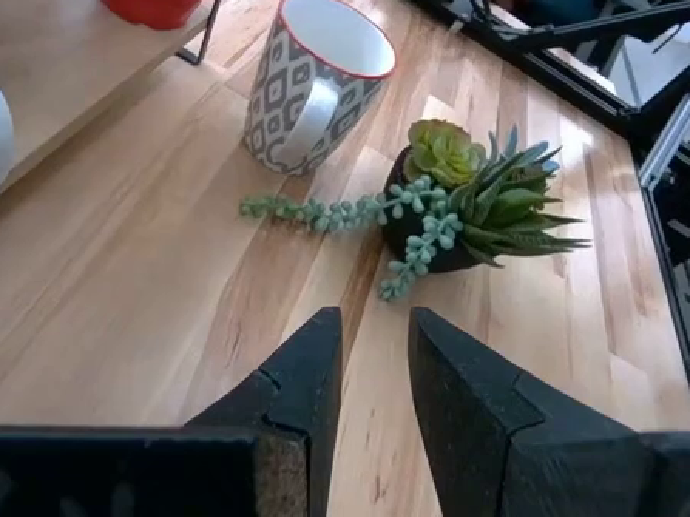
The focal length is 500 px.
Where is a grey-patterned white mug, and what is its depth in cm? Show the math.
Location: (323, 39)
Edge pixels: (290, 174), (347, 4)
Apparent span = √((347 - 290)² + (174 - 4)²) = 179 px
Physical span ≈ 12.4 cm
Distance from the camera = focal length · physical span / apparent span = 500 · 12.4 / 179 = 34.6 cm
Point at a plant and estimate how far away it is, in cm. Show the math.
Location: (446, 156)
Edge pixels: (413, 149), (485, 161)
Apparent span = √((485 - 413)² + (161 - 149)²) = 73 px
Physical span ≈ 5.3 cm
Distance from the camera = focal length · physical span / apparent span = 500 · 5.3 / 73 = 36.3 cm
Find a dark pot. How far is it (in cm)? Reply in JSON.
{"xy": [449, 261], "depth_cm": 33.9}
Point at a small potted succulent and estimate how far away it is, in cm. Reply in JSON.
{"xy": [457, 207], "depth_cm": 32.3}
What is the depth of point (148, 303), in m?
0.272
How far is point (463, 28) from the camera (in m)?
0.691
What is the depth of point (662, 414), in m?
0.410
